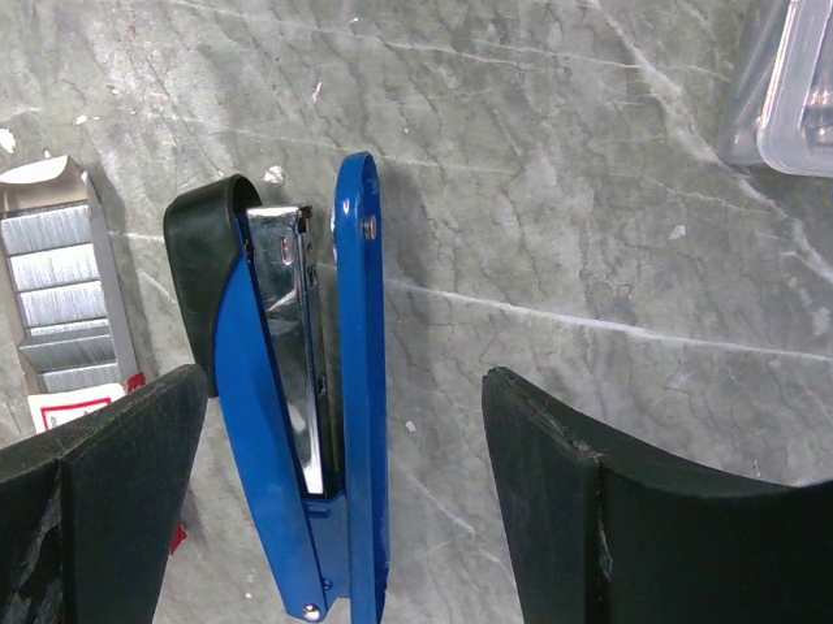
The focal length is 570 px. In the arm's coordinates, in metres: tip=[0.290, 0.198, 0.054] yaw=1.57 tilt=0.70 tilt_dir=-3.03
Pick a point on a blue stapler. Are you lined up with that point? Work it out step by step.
Blue stapler: at (310, 449)
Where the gripper would land, going straight down: (348, 367)
Error right in the picture ≈ -0.014 m
Error up in the picture ≈ -0.030 m
Picture right, in the arm's axes = (cos(yaw), sin(yaw)) = (cos(1.57), sin(1.57)) = (0.001, 1.000)
Picture up, in the arm's axes = (-sin(yaw), cos(yaw)) = (-1.000, 0.001)
Move = error right × picture right + error up × picture up = -0.014 × (0.001, 1.000) + (-0.030) × (-1.000, 0.001) = (0.030, -0.014) m
Goal = tip + move = (0.290, 0.198) + (0.030, -0.014) = (0.320, 0.184) m
Distance to move = √(0.030² + (-0.014)²) = 0.033 m
Lined up (within 0.02 m)? 0.033 ≥ 0.02, so no
